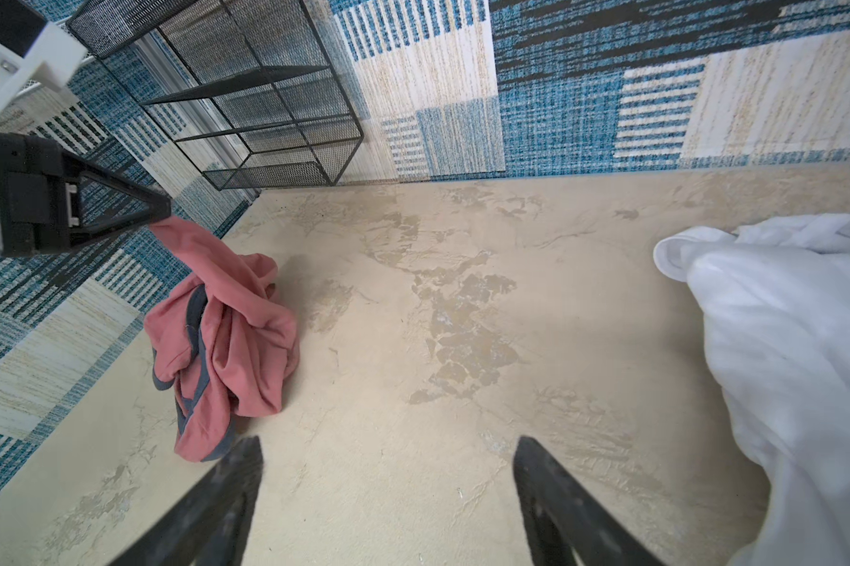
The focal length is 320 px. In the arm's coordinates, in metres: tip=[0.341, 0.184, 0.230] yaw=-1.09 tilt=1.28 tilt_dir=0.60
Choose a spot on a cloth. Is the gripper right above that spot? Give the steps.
Cloth: at (232, 341)
Going straight down, the gripper lands at: (490, 556)
Error right in the image: about -0.222 m
Error up in the image: about 0.170 m
Image right, in the arm's axes = (cos(yaw), sin(yaw)) = (cos(-1.09), sin(-1.09)) = (0.462, -0.887)
Image up, in the arm's axes = (-sin(yaw), cos(yaw)) = (0.887, 0.462)
Move = error right * image right + error up * image up = -0.222 * (0.462, -0.887) + 0.170 * (0.887, 0.462) = (0.048, 0.275) m
Target = tip + move = (0.341, 0.184) + (0.048, 0.275) = (0.389, 0.459) m
Distance to move = sqrt(0.048^2 + 0.275^2) = 0.279 m
Lined up (within 0.02 m)? 0.279 >= 0.02, so no
